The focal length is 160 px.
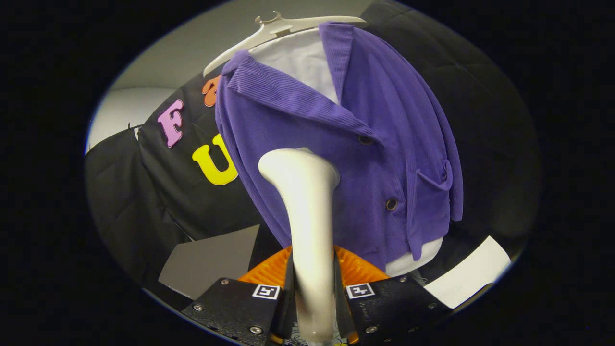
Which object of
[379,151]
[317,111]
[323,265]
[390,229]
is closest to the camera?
[323,265]

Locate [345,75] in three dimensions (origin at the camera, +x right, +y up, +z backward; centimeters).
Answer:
(4.4, 16.3, -16.7)

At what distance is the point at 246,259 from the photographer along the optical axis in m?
0.287

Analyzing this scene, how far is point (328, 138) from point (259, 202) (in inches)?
6.71

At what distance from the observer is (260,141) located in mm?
218

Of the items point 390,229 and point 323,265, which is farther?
point 390,229

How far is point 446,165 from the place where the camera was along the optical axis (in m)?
0.199

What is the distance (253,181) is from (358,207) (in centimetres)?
17.5

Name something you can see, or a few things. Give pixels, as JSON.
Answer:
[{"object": "white hanger", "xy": [283, 26]}]

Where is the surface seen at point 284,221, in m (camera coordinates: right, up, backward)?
(-0.051, -0.086, -0.268)

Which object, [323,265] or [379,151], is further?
[379,151]

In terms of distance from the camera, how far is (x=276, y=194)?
0.249 metres

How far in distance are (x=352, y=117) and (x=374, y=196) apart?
5.39 inches

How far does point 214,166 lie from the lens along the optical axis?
778 mm

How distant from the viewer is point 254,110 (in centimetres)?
19.9

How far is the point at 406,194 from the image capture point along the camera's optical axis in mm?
215

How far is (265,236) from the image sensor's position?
15.60 inches

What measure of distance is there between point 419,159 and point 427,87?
0.487 ft
